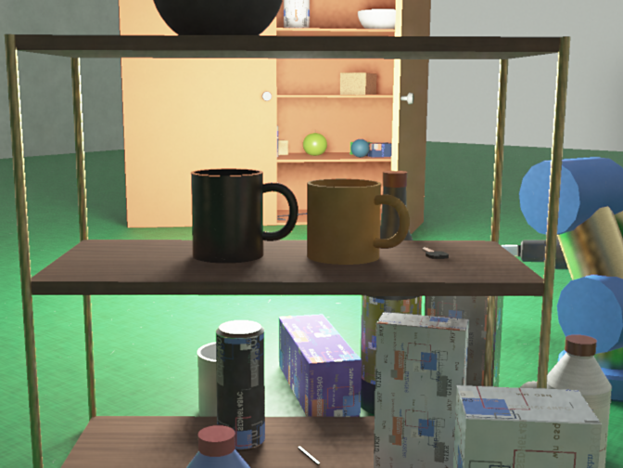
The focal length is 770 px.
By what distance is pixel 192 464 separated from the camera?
0.626 metres

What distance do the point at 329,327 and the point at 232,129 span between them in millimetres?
1229

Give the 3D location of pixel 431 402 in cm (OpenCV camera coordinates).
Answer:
(11.9, 16.7, 76.7)

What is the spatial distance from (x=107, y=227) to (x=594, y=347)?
170.0 cm

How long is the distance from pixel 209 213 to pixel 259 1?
208mm

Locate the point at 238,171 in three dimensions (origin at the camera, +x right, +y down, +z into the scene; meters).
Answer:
(-0.078, -0.067, 0.821)

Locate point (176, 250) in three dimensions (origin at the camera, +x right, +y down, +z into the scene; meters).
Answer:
(-0.146, 0.018, 0.828)

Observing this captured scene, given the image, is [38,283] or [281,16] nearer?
[38,283]

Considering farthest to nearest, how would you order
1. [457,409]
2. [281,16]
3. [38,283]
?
[281,16]
[38,283]
[457,409]

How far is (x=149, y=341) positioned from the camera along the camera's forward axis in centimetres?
123.4

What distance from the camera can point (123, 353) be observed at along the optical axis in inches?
46.37

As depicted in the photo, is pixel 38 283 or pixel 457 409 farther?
pixel 38 283

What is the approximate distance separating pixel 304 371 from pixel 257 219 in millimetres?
262

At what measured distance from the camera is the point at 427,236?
2.120 m

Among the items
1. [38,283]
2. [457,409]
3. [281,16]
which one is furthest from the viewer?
[281,16]

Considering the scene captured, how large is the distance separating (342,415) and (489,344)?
7.87 inches

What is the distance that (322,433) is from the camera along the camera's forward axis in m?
0.884

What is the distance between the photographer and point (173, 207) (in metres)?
2.214

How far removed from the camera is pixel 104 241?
0.870 meters

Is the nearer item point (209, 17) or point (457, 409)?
point (457, 409)

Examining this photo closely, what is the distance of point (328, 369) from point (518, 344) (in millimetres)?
427

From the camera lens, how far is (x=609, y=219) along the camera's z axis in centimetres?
104.9

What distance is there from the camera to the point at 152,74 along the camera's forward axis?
7.011 ft
